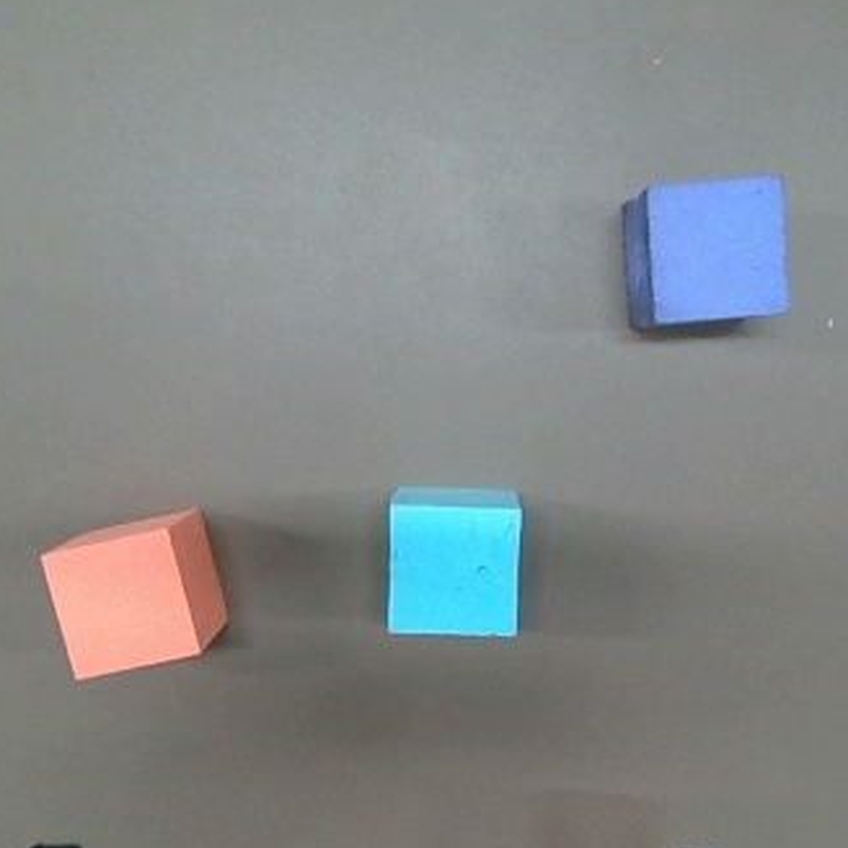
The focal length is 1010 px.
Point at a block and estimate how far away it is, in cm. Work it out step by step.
Location: (138, 585)
Edge pixels: (119, 525), (153, 663)
Apparent size = √((153 − 119)² + (663 − 525)²) = 142 px
Physical size ≈ 6.4 cm
Distance from the camera = focal length × physical size / apparent size = 1010 × 6.4 / 142 = 45.5 cm
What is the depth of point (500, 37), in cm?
47.2
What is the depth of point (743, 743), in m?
0.526
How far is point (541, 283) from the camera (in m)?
0.489
